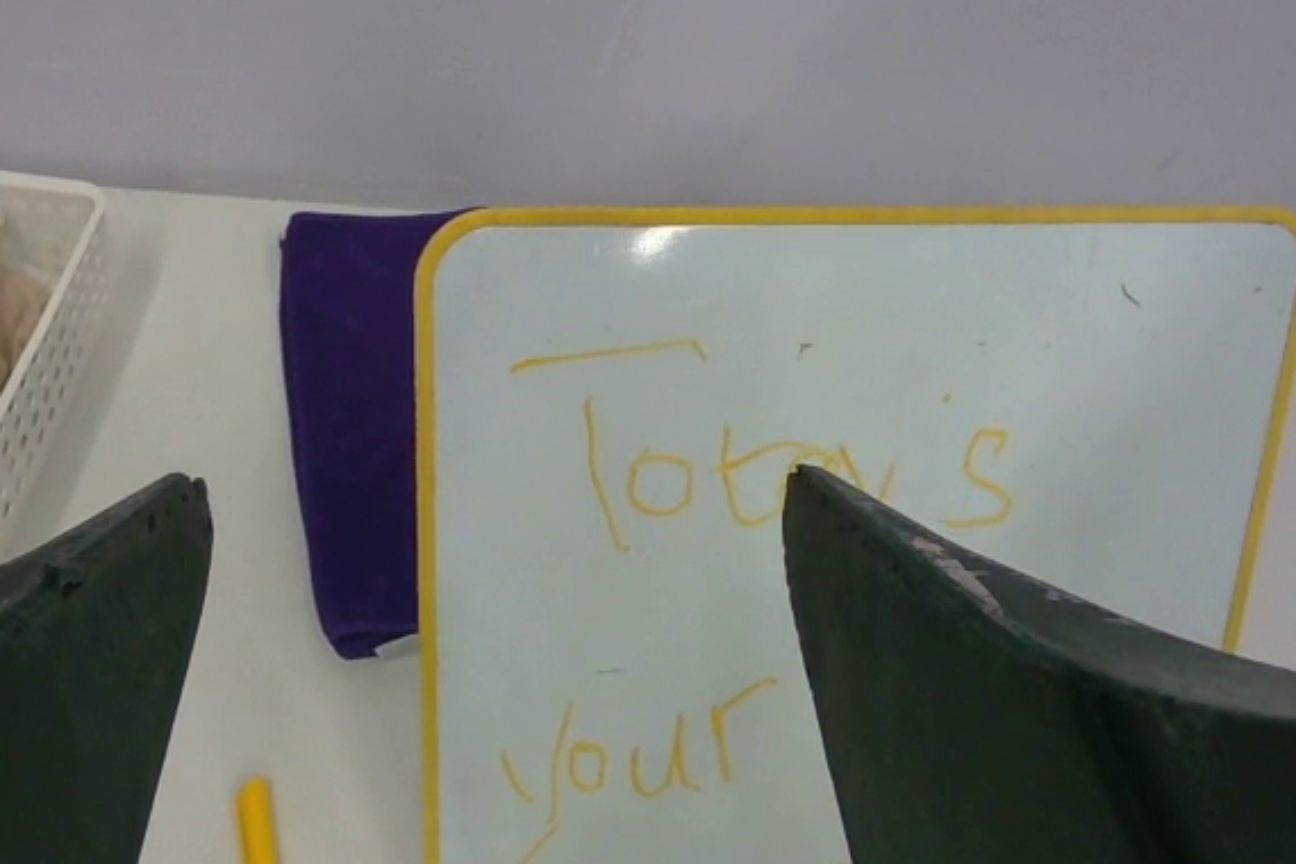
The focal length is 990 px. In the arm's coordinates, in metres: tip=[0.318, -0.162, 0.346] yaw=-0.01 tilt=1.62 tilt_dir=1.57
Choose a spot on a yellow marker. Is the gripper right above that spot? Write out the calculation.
Yellow marker: at (253, 799)
Where the gripper would land: below the image
Error right in the image ≈ -0.066 m
Error up in the image ≈ 0.059 m
Image right, in the arm's axes = (cos(yaw), sin(yaw)) = (cos(-0.01), sin(-0.01)) = (1.000, -0.010)
Image up, in the arm's axes = (-sin(yaw), cos(yaw)) = (0.010, 1.000)
Move = error right · image right + error up · image up = -0.066 · (1.000, -0.010) + 0.059 · (0.010, 1.000) = (-0.065, 0.060) m
Target = tip + move = (0.318, -0.162) + (-0.065, 0.060) = (0.253, -0.102) m
Distance to move = √((-0.065)² + 0.060²) = 0.088 m
Lined up (within 0.02 m)? 0.088 ≥ 0.02, so no
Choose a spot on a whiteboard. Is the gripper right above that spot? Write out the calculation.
Whiteboard: at (1024, 362)
Where the gripper would land: below the image
Error right in the image ≈ 0.213 m
Error up in the image ≈ 0.160 m
Image right, in the arm's axes = (cos(yaw), sin(yaw)) = (cos(-0.01), sin(-0.01)) = (1.000, -0.010)
Image up, in the arm's axes = (-sin(yaw), cos(yaw)) = (0.010, 1.000)
Move = error right · image right + error up · image up = 0.213 · (1.000, -0.010) + 0.160 · (0.010, 1.000) = (0.215, 0.158) m
Target = tip + move = (0.318, -0.162) + (0.215, 0.158) = (0.533, -0.004) m
Distance to move = √(0.215² + 0.158²) = 0.267 m
Lined up (within 0.02 m)? 0.267 ≥ 0.02, so no
